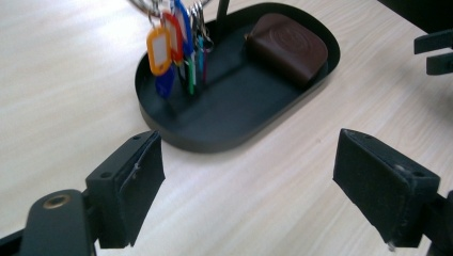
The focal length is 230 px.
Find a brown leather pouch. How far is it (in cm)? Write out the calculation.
Pixel: (283, 45)
Opposite edges: (254, 27), (320, 68)
Size in pixels = √((320 − 254)² + (68 − 27)²) = 78 px
Actual size ≈ 10.1 cm
Distance from the camera = focal length × actual size / size in pixels = 230 × 10.1 / 78 = 29.8 cm
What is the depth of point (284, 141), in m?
0.269
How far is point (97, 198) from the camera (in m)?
0.065
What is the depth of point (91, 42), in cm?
28.9
